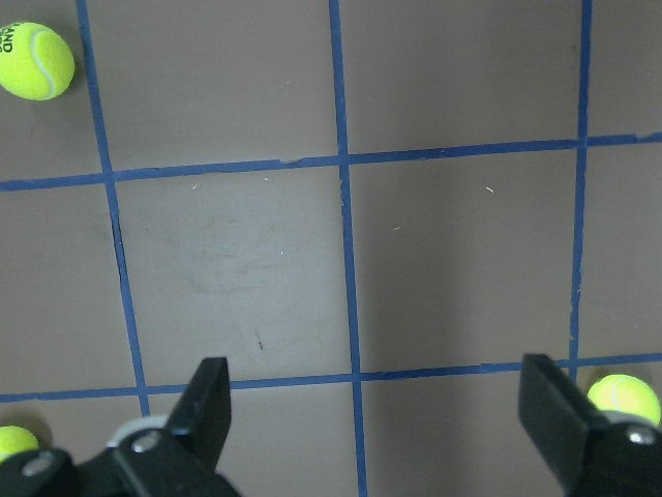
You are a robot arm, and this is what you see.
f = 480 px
Q: Along the viewing direction, how far away is point (438, 128)?
(A) 48.1 centimeters (B) 71.4 centimeters
A: A
Q: distance point (438, 128) and point (114, 415)
(A) 47.4 centimeters (B) 16.7 centimeters (C) 28.1 centimeters (D) 79.8 centimeters
A: A
Q: Looking at this photo, what's the depth of point (299, 157)?
(A) 48.6 centimeters (B) 159.8 centimeters (C) 72.3 centimeters (D) 107.5 centimeters
A: A
Q: Distance, point (219, 212) to point (412, 208)?
(A) 19.8 centimeters (B) 10.3 centimeters
A: A
